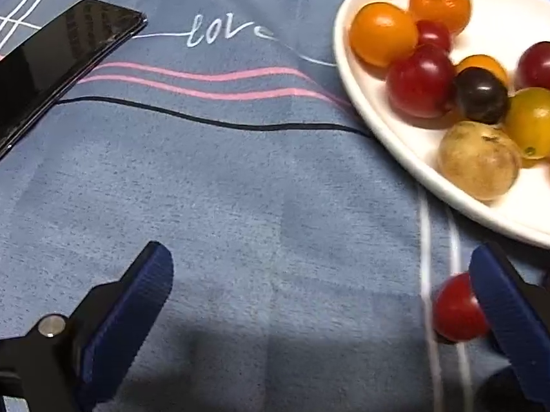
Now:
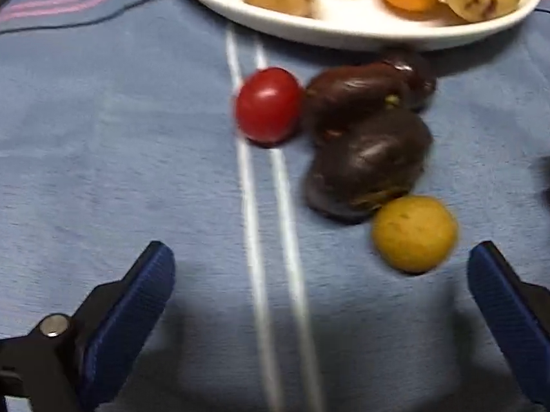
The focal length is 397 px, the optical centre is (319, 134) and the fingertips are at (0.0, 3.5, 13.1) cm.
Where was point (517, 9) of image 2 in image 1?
out of view
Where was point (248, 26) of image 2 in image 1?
[442, 200]
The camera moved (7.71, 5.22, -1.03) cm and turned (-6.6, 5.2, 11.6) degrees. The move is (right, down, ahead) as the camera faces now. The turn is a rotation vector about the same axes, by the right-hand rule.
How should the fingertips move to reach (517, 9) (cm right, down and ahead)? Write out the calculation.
Match in image 1: out of view, so can't triangulate
Depth: about 18.1 cm
Right of the camera: about 10.3 cm
Down from the camera: about -6.5 cm
From the fingertips = (right, down, depth) - fingertips = (10.3, -6.5, 18.1) - (0.0, 3.5, 13.1) = (10.3, -10.0, 5.0) cm
Would closing now pinch that exact spot? no
